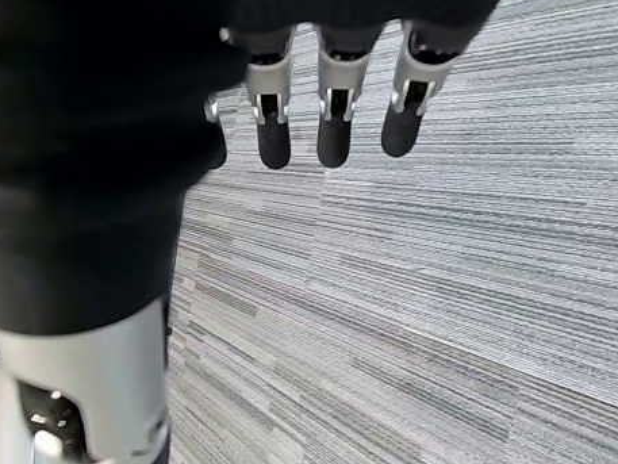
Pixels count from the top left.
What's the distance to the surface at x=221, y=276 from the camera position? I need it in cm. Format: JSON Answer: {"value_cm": 111.0}
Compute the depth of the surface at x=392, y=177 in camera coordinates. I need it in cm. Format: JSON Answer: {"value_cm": 79.1}
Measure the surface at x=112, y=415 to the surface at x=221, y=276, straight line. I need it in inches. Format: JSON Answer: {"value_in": 41.9}
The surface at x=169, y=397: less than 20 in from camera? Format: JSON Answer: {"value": false}
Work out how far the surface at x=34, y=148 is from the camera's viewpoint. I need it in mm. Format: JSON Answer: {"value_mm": 47}
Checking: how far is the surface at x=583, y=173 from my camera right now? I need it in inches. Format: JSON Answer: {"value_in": 23.7}
